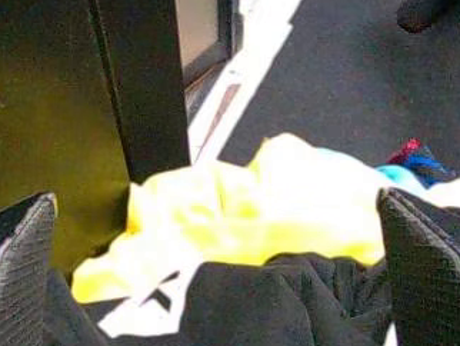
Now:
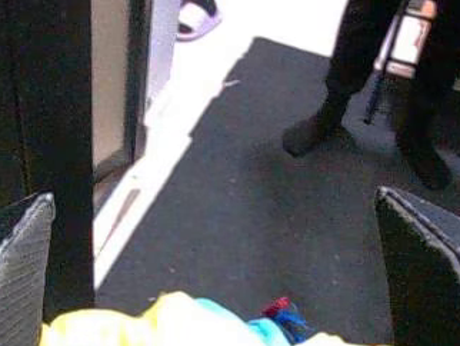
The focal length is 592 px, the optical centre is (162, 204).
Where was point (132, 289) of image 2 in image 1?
hidden
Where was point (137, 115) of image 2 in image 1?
[231, 1]
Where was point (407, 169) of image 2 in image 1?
out of view
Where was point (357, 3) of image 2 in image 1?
out of view
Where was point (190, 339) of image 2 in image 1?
[301, 182]
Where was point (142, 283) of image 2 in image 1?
hidden
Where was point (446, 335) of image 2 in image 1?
on the gripper
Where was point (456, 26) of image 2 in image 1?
out of view
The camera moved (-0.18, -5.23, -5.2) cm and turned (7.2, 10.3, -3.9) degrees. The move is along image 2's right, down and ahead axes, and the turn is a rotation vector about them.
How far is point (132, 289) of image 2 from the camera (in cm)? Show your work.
Match in image 1: hidden, so can't triangulate
Depth by eye ≈ 104.6 cm
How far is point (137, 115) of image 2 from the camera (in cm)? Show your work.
Match in image 1: (231, 1)
Lens distortion: small
With the camera's turn undone = (231, 1) rotated by (-7.2, -10.3, 3.9) degrees = (134, 84)
Shift in y = 84 - 115 = -31 px
Pixels from centre = 84 - 204 = -120 px
Depth = (focal length × move down - pixels from centre × move ahead) / shift = (592 × (-5.23) - (-120) × (-5.2)) / (-31) = (-3096.16 - 624) / (-31) = -3720.16 / (-31) = 120.0 cm
